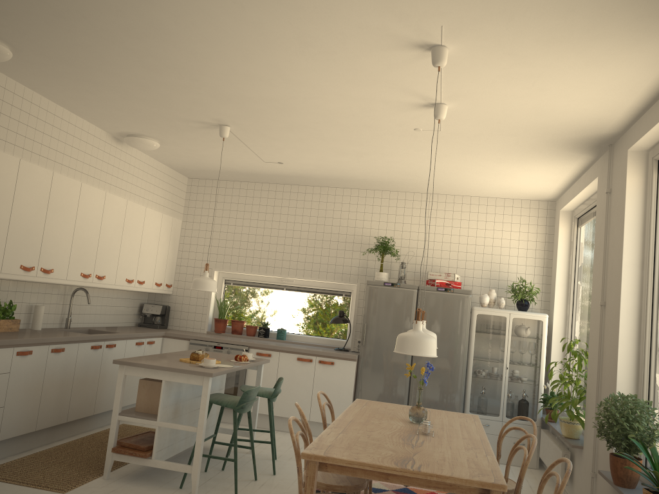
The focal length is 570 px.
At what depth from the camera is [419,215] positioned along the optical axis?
6853 mm

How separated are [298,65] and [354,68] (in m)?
0.35

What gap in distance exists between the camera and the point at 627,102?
361cm

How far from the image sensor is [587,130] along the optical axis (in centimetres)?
419

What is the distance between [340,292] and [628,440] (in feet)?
13.3

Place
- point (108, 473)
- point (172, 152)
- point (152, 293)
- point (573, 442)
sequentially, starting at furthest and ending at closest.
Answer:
1. point (152, 293)
2. point (172, 152)
3. point (573, 442)
4. point (108, 473)

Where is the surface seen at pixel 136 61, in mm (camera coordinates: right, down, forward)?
(-1286, -1207, 3794)

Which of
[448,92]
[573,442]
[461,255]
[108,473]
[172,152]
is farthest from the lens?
[461,255]

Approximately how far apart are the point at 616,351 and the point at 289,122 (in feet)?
9.85

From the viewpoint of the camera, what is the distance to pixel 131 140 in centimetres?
562

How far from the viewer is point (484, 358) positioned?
19.9ft

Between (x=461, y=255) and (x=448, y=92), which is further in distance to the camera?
(x=461, y=255)

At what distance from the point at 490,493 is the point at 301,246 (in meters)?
4.81

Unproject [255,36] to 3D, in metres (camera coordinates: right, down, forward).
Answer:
(-0.42, -1.18, 3.25)

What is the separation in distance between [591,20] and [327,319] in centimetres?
497

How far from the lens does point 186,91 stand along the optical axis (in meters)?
4.27

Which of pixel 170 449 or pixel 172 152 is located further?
pixel 172 152

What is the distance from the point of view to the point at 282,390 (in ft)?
20.7

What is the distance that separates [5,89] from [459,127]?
3.48 metres

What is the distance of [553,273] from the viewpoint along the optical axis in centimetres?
641

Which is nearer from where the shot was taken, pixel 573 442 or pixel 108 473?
pixel 108 473

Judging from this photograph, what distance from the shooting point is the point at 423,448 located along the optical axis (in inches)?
115

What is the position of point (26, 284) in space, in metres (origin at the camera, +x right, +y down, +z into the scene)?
(-2.76, 0.38, 5.18)
